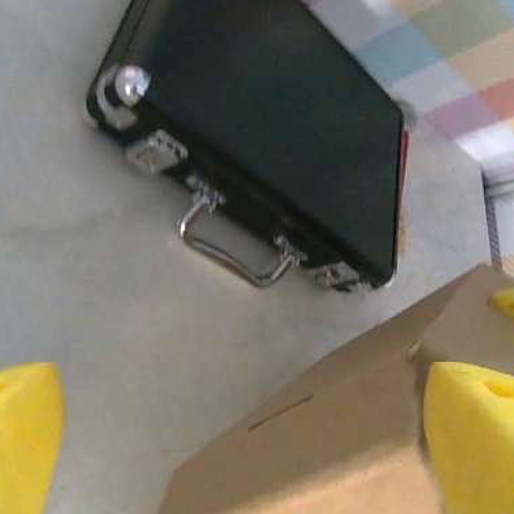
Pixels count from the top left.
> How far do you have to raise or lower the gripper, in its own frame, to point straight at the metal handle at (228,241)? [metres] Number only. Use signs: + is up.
-0.151
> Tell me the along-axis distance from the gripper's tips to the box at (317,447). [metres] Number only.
0.070
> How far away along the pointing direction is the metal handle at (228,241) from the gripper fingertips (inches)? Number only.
11.6
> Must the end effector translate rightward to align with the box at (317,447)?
Yes
